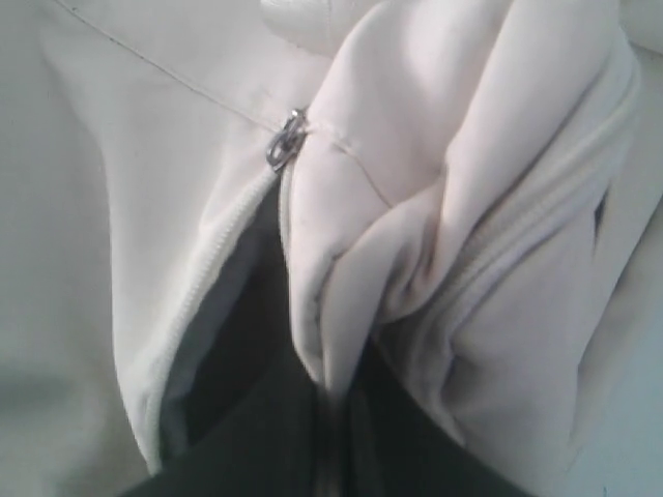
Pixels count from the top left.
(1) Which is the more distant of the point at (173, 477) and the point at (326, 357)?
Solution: The point at (326, 357).
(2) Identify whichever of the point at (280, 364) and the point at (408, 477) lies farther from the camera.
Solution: The point at (280, 364).
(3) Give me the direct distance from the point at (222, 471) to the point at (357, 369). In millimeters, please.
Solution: 36 mm.
